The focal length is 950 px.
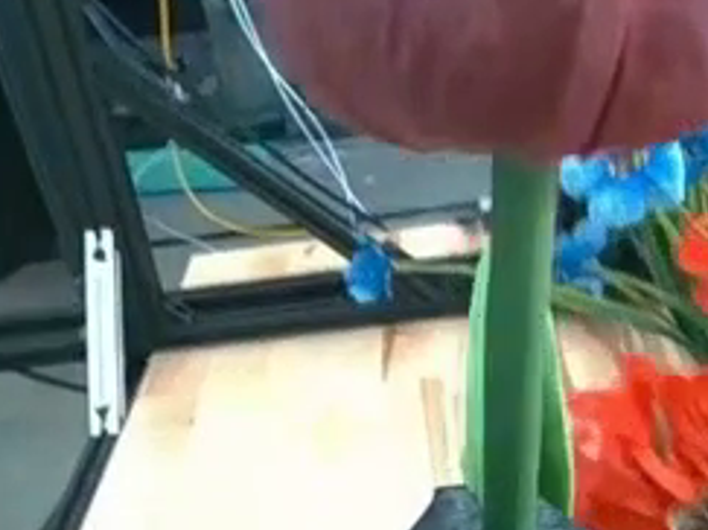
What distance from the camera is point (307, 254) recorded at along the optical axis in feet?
2.796

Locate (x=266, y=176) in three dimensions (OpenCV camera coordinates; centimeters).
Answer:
(-6.3, -6.4, 71.2)

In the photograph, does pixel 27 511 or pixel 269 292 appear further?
pixel 27 511

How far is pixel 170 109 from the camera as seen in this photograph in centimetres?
68.8

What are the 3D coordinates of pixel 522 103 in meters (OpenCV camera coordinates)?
(0.013, -0.012, 0.074)

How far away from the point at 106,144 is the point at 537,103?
0.650 metres

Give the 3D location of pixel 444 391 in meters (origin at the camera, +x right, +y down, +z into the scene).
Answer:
(0.063, 0.088, 0.645)

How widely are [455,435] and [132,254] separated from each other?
29.3cm

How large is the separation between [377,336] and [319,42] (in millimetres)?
656

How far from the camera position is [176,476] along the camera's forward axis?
1.980ft

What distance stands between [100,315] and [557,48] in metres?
0.662

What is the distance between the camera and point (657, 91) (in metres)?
0.074

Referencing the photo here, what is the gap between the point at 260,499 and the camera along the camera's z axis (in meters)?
0.568

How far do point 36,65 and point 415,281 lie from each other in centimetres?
30.9

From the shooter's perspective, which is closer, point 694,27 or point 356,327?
point 694,27

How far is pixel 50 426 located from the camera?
7.623 ft

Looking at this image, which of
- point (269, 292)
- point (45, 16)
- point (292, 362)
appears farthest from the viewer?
point (269, 292)

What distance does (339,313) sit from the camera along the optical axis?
0.749 metres

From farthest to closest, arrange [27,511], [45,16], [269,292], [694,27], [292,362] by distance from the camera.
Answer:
[27,511]
[269,292]
[292,362]
[45,16]
[694,27]

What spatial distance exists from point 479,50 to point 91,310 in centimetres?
66.4

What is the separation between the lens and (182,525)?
559 millimetres

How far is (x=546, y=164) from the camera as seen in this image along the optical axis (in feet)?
0.258

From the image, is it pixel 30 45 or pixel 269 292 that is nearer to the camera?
pixel 30 45
